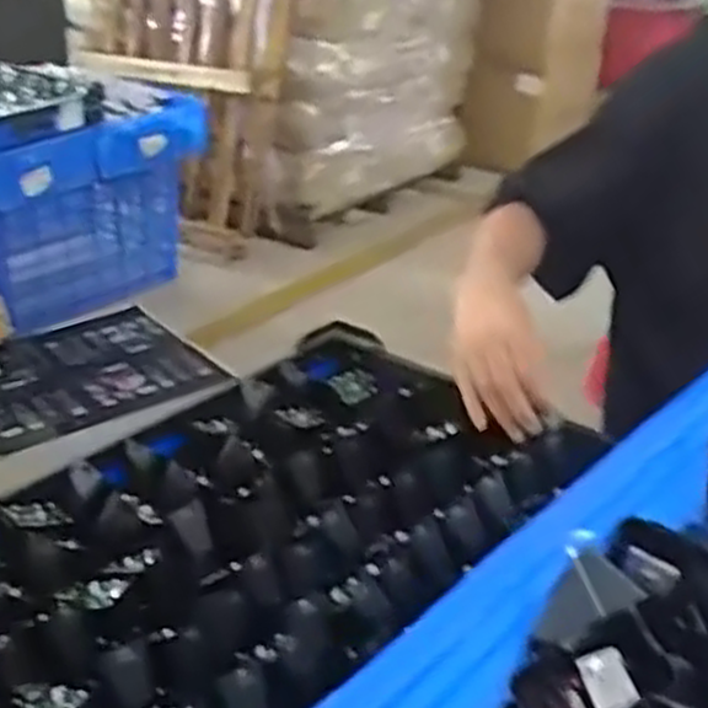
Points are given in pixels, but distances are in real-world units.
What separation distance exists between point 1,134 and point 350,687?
2.172 metres

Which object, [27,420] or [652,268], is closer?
[652,268]

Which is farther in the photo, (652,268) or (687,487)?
(652,268)

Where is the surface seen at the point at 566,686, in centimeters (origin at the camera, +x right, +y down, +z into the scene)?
(10.1, 16.1, 47.1)

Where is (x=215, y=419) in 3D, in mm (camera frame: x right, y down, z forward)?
(-133, 63, 905)

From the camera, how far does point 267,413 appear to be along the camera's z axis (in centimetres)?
91.6

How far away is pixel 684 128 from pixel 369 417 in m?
0.409

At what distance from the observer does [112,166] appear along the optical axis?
2539mm

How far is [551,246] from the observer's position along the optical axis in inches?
41.77

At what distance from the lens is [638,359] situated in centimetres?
114.2

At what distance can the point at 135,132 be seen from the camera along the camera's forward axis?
8.305 ft

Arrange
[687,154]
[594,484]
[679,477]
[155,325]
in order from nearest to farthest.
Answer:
[594,484], [679,477], [687,154], [155,325]

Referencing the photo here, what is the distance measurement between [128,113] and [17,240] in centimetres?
51.1

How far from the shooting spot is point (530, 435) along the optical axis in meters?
0.879

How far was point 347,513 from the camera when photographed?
799 mm

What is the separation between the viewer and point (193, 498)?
766 mm

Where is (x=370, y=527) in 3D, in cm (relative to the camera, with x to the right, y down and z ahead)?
(1.3, 15.0, 82.3)

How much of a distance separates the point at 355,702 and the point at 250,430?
528 millimetres

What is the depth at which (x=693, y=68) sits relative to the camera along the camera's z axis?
957mm

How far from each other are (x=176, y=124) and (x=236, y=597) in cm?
215.6

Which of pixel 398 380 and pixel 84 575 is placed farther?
pixel 398 380

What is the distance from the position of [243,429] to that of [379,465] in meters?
0.132

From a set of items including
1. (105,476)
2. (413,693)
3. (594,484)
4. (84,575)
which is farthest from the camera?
(105,476)
